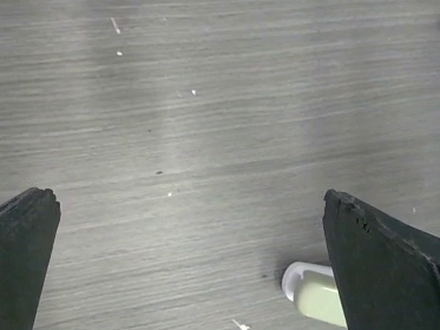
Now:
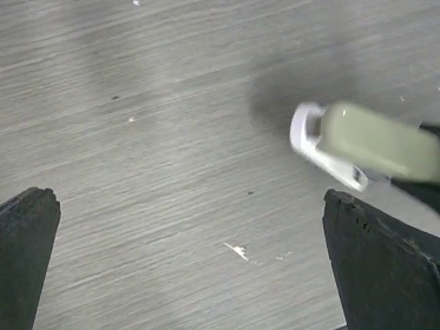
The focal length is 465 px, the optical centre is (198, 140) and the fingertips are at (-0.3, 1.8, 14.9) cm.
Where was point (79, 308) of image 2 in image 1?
out of view
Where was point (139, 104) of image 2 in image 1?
[179, 181]
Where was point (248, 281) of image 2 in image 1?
out of view
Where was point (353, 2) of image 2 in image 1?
[382, 118]
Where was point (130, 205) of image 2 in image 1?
[153, 272]
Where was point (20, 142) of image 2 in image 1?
[67, 199]
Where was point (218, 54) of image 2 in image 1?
[258, 147]
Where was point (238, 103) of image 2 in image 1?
[267, 193]
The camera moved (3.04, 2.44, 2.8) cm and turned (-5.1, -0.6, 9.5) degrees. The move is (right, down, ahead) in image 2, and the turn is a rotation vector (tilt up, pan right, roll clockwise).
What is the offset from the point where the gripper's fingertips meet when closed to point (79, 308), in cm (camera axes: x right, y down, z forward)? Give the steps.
Same point in image 1: out of view, so can't triangulate
Estimated depth ≈ 31.7 cm
Right of the camera = (x - centre x) * depth / focal length = (79 - 198) * 31.7 / 465 = -8.1 cm
Down from the camera = (y - centre y) * depth / focal length = (308 - 140) * 31.7 / 465 = 11.5 cm
Offset = (right, down, depth) - fingertips = (-8.1, 11.5, 31.7) - (-0.3, 1.8, 14.9) = (-7.8, 9.7, 16.8) cm
Would closing now pinch that exact spot? no
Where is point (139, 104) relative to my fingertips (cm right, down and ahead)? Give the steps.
Same point in image 1: (179, 181)
Lens distortion: small
Without the rotation = (179, 181) rotated by (5.1, 0.6, -9.5) degrees = (188, 142)
Disparity in x = 188 - 139 = 49 px
Pixels from centre = 188 - 198 = -10 px
Depth = (focal length * move right - pixels from centre * move ahead) / disparity = (465 * 3.04 - (-10) * 2.8) / 49 = (1413.6 - (-28)) / 49 = 1441.6 / 49 = 29.4 cm
Right of the camera = (x - centre x) * depth / focal length = (139 - 198) * 29.4 / 465 = -3.7 cm
Down from the camera = (y - centre y) * depth / focal length = (104 - 140) * 29.4 / 465 = -2.3 cm
Offset = (right, down, depth) - fingertips = (-3.7, -2.3, 29.4) - (-0.3, 1.8, 14.9) = (-3.4, -4.1, 14.5) cm
Would closing now pinch that exact spot? no
